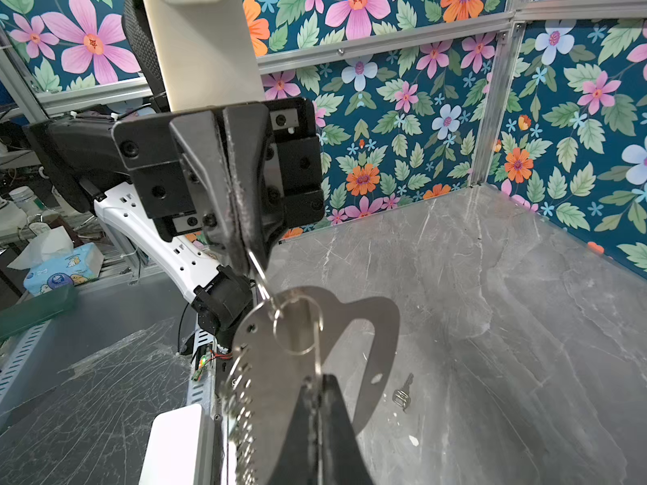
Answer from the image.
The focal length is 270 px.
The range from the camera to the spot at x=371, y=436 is 38.7 cm.
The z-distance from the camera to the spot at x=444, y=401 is 40.9 cm.
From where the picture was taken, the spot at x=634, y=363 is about 41.5 cm away.
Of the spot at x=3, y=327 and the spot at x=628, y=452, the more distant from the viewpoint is the spot at x=3, y=327.
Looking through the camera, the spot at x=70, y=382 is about 49.4 cm away.
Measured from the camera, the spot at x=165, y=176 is 14.3 cm away.
